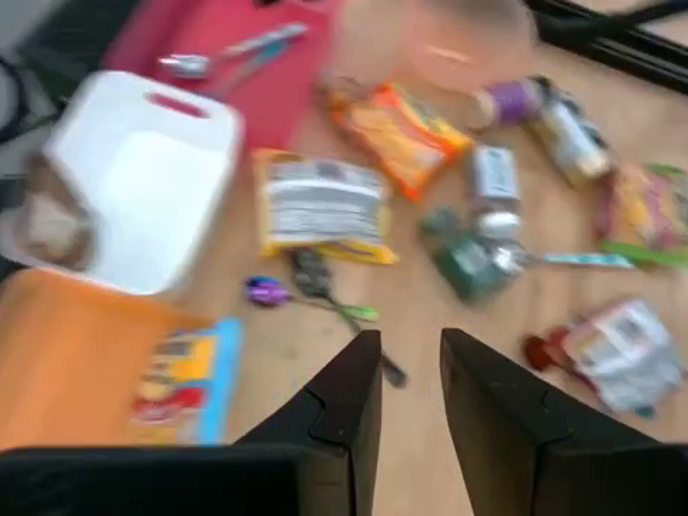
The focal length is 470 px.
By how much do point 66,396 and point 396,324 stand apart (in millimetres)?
308

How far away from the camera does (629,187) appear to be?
54.2 cm

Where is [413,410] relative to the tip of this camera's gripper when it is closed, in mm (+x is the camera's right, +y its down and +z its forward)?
(54, 130, 343)

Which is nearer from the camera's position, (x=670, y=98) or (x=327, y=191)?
(x=327, y=191)

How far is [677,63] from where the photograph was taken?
0.665 m

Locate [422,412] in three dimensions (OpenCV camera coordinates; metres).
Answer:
(0.077, 0.152, 0.452)

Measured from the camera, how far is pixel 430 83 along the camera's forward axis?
594 mm

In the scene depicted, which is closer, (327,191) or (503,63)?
(327,191)

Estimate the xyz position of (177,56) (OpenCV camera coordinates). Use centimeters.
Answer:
(-18.6, -22.5, 52.7)

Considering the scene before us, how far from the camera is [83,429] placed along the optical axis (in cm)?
40.4

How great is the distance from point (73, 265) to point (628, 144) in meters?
0.681

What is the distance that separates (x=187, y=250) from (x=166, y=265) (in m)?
0.065

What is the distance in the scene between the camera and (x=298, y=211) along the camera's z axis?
454mm

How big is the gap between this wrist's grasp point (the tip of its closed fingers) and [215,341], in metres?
0.248

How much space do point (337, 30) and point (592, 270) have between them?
1.438 ft

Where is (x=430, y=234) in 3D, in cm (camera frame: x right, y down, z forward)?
(9.3, -2.5, 49.4)

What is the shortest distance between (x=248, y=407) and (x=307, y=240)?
0.544 ft

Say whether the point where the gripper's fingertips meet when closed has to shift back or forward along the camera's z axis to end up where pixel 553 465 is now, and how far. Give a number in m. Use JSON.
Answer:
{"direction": "back", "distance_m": 0.055}

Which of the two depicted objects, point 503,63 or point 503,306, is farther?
point 503,63

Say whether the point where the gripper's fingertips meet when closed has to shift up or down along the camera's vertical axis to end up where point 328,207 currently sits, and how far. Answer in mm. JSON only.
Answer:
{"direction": "up", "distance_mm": 70}

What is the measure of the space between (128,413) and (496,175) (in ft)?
1.436

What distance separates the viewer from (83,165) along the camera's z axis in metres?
0.453

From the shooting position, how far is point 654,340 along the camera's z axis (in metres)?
0.461

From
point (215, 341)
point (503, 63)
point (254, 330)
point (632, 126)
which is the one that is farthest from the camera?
point (632, 126)

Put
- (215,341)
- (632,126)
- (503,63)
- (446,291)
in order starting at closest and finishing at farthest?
(215,341) < (446,291) < (503,63) < (632,126)

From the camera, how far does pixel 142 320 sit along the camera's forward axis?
443mm

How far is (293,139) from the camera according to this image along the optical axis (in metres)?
0.535
